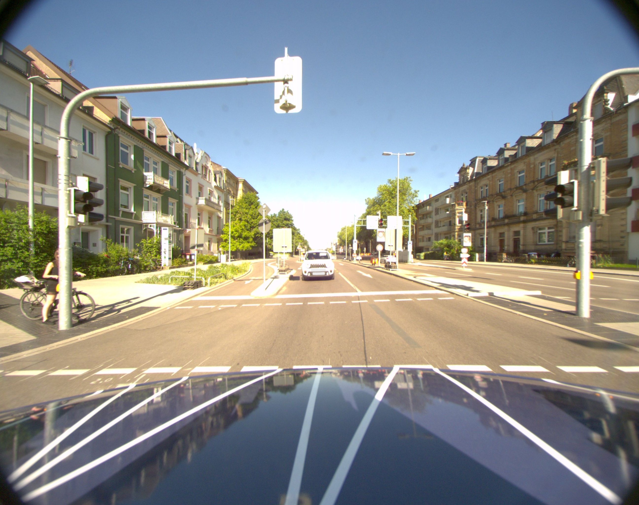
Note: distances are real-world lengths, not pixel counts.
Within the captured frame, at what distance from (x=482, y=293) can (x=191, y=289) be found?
11.2m

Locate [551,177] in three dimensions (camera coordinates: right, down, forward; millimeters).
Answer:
(27066, -9061, 26315)

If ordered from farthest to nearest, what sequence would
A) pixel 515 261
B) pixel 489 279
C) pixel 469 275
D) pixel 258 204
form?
1. pixel 258 204
2. pixel 515 261
3. pixel 469 275
4. pixel 489 279

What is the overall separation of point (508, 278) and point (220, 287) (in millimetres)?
17358

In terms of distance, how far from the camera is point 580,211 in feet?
15.6

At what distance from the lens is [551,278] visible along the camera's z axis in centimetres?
1457

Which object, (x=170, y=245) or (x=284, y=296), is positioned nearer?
(x=284, y=296)

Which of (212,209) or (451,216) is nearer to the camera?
(212,209)

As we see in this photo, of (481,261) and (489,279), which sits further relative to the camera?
(481,261)

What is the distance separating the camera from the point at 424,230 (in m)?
54.3

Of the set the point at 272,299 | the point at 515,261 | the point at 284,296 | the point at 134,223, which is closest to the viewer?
the point at 272,299

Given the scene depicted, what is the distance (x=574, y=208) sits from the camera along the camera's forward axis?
4680 mm

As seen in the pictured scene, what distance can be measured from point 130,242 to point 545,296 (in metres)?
28.2

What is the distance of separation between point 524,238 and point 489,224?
6.76 m

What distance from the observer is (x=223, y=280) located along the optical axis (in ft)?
39.7

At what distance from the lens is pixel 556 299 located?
7.33m

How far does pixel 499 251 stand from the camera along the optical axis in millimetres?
33902

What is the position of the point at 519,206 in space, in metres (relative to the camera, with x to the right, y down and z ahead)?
(27.41, -6.74, 30.92)

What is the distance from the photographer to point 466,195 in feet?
135

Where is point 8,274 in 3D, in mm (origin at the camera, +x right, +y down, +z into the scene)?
(-12197, 764, 8756)

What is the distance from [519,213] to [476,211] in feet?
26.0

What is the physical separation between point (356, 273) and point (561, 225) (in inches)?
466

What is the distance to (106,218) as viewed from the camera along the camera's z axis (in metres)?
17.9
